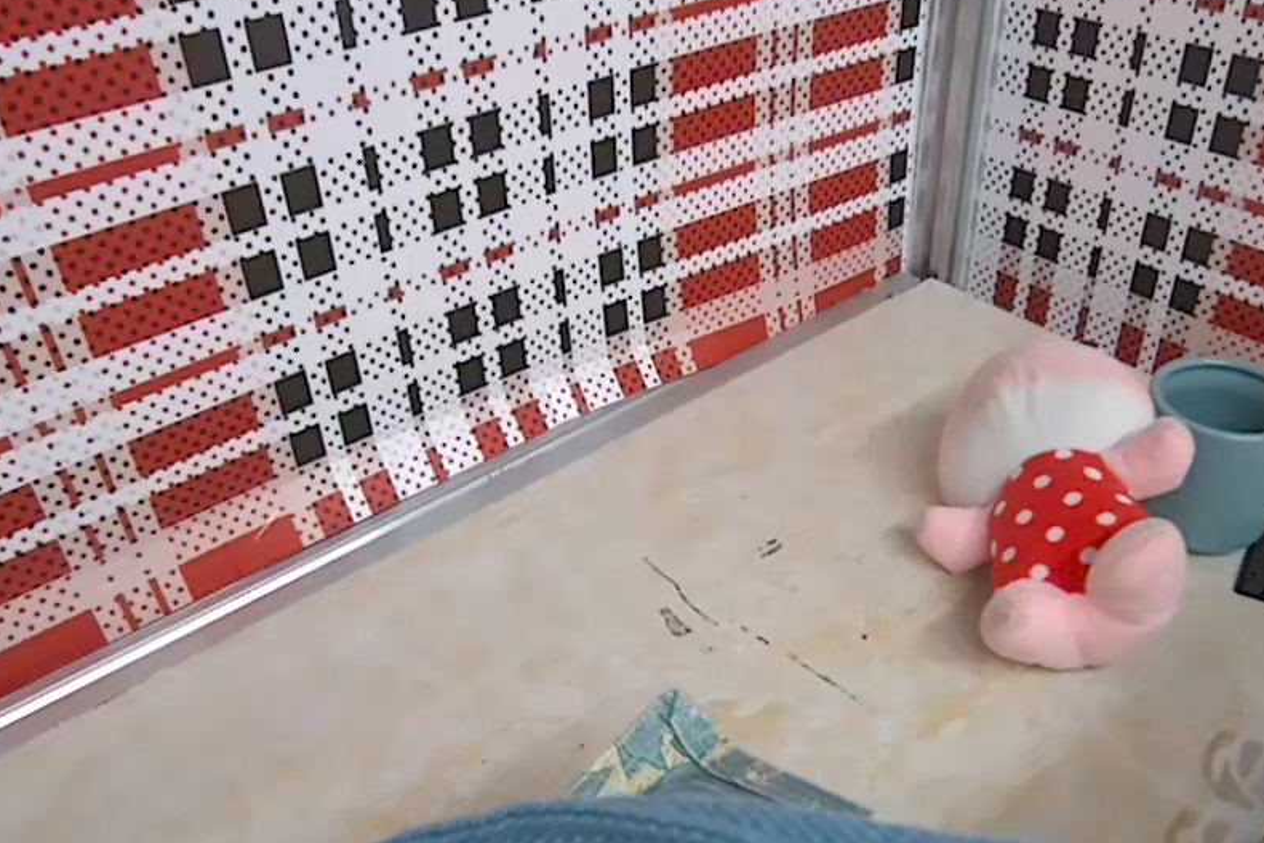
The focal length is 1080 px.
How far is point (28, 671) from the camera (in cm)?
57.0
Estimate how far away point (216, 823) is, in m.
0.477
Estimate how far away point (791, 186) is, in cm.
76.4
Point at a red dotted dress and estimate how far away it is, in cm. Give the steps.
Pixel: (1061, 507)
Edges: (1004, 584), (1107, 461)
Span in pixels = √((1107 - 1004)² + (584 - 461)²) = 160 px
Actual span ≈ 7.2 cm
Distance = focal length · actual span / span in pixels = 1080 · 7.2 / 160 = 48.6 cm
